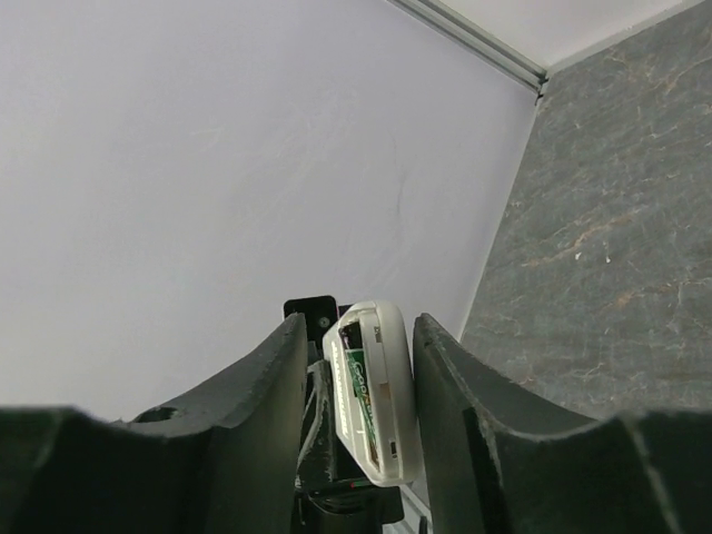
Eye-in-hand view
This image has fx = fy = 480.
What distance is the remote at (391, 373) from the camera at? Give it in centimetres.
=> 13.8 cm
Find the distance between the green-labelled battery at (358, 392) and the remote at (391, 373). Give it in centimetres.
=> 1.9 cm
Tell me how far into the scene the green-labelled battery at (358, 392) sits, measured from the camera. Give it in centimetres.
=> 15.1 cm
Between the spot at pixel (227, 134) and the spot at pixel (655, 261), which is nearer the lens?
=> the spot at pixel (655, 261)
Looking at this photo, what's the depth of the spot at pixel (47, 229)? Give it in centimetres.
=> 62.9 cm
